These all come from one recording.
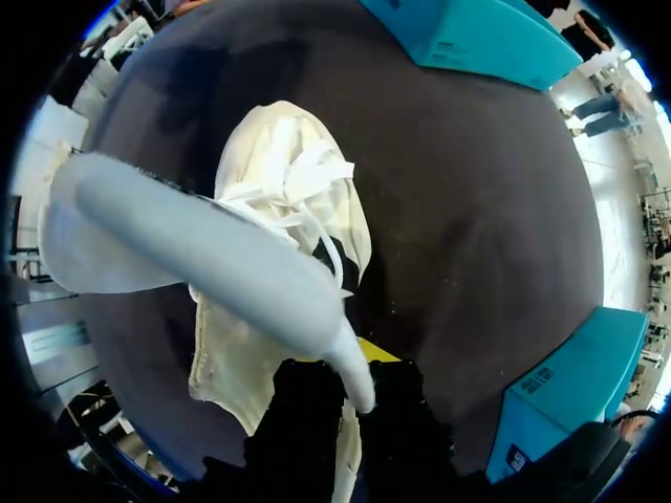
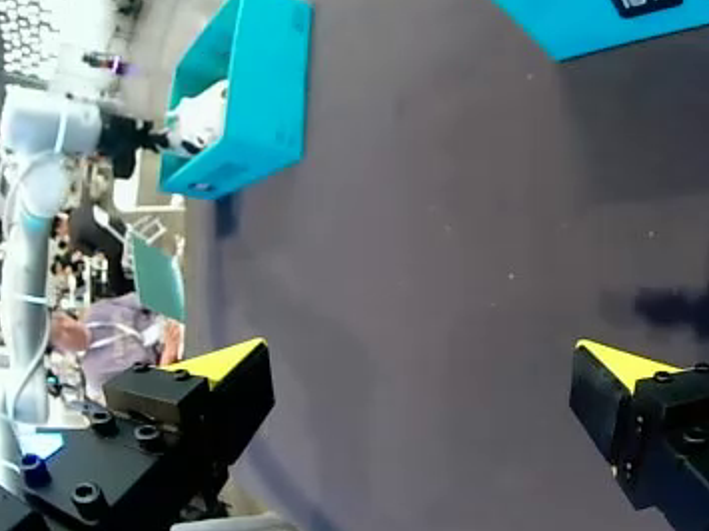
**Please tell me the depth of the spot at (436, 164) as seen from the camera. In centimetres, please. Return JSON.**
{"estimate_cm": 43.7}

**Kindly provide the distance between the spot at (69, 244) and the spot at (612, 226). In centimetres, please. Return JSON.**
{"estimate_cm": 435.3}

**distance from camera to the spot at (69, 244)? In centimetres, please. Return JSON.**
{"estimate_cm": 343.0}

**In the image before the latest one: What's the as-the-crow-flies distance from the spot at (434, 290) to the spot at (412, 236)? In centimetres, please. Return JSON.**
{"estimate_cm": 5.2}

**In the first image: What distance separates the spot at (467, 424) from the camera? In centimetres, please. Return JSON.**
{"estimate_cm": 18.7}

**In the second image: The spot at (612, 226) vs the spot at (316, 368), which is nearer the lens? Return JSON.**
{"estimate": "spot at (612, 226)"}

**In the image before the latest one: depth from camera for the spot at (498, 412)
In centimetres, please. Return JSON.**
{"estimate_cm": 19.0}

